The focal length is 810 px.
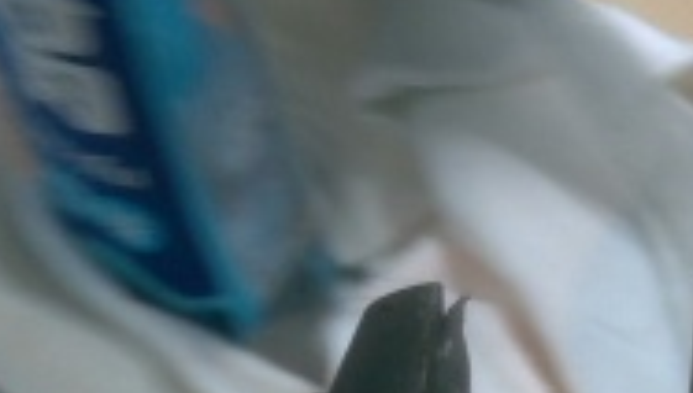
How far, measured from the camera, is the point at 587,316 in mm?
223

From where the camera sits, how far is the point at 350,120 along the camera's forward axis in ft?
0.825

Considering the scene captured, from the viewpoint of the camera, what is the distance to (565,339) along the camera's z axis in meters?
0.221

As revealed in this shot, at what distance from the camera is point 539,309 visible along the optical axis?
0.226 meters

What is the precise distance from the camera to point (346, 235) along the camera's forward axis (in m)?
0.251

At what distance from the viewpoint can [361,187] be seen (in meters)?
0.252

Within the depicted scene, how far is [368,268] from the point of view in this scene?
9.70 inches

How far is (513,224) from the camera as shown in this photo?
23.5 centimetres

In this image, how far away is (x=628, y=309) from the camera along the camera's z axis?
8.76 inches
